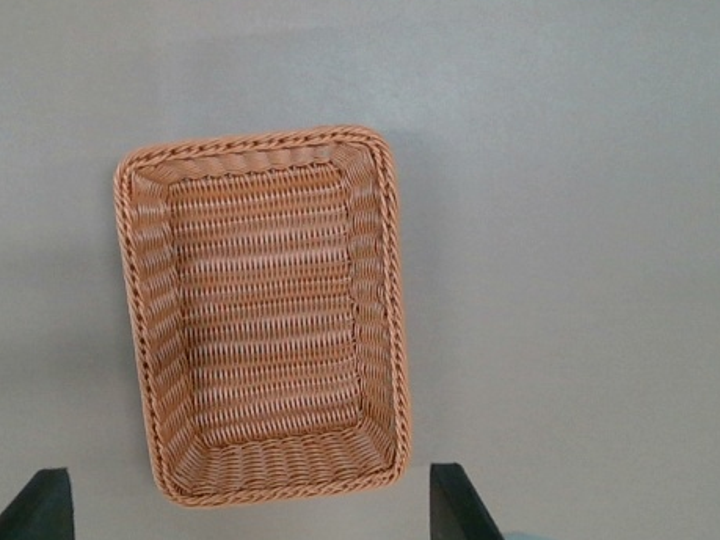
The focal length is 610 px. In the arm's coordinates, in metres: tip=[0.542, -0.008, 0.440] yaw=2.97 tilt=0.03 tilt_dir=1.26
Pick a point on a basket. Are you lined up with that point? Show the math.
Basket: pixel (259, 237)
Where the gripper would land: (279, 250)
Gap right in the picture ≈ -0.019 m
Gap up in the picture ≈ 0.013 m
Picture right, in the arm's axes = (cos(yaw), sin(yaw)) = (cos(2.97), sin(2.97)) = (-0.985, 0.171)
Picture up, in the arm's axes = (-sin(yaw), cos(yaw)) = (-0.171, -0.985)
Move = gap right × picture right + gap up × picture up = -0.019 × (-0.985, 0.171) + 0.013 × (-0.171, -0.985) = (0.016, -0.016) m
Goal = tip + move = (0.542, -0.008) + (0.016, -0.016) = (0.558, -0.024) m
Length of the move = √(0.016² + (-0.016)²) = 0.023 m
Lined up (within 0.02 m)? 0.023 ≥ 0.02, so no
